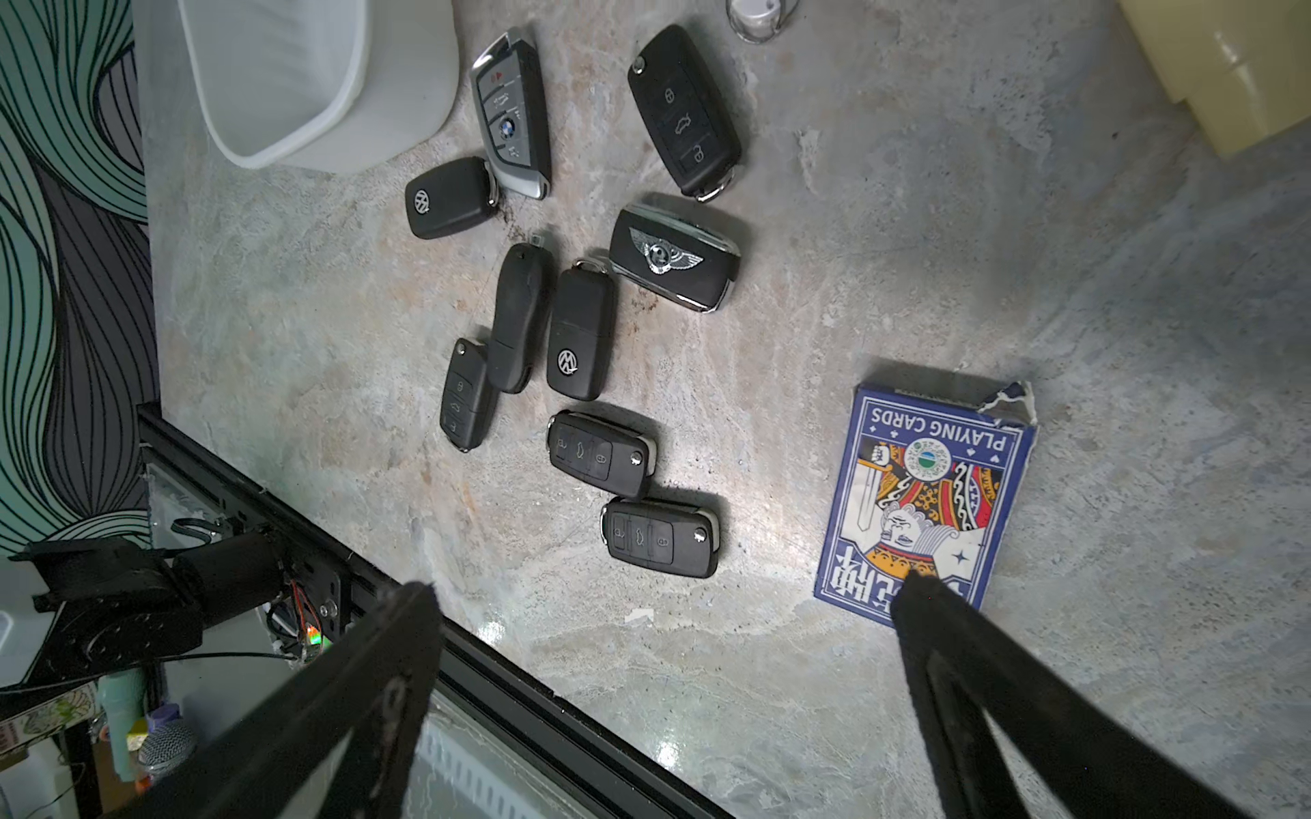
If this photo were printed on thin paper and viewed through the back against a light, would the playing cards at (921,497) appear to the right or left of the loose keys at (582,332)?
Answer: Left
After a left-right flip of the picture, where would the playing cards at (921,497) sit relative to the loose keys at (582,332): left or right?
Answer: Left
